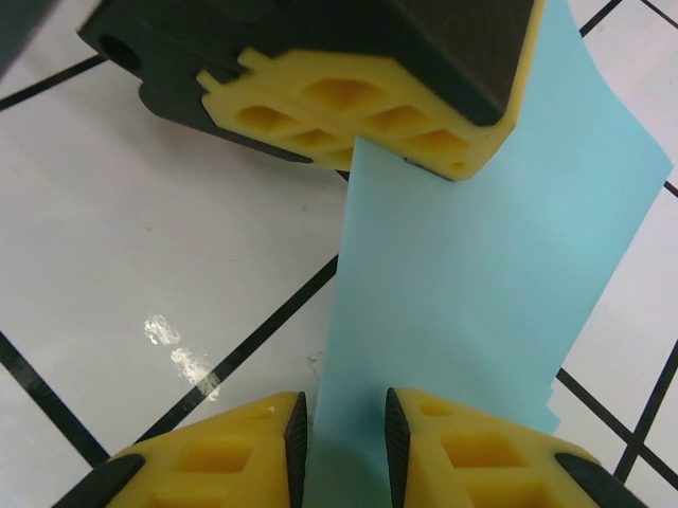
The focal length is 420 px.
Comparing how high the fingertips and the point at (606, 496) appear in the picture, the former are higher.
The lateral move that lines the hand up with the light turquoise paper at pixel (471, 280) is 3.6 cm right.
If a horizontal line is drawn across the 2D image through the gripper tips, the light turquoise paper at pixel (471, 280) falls above it.
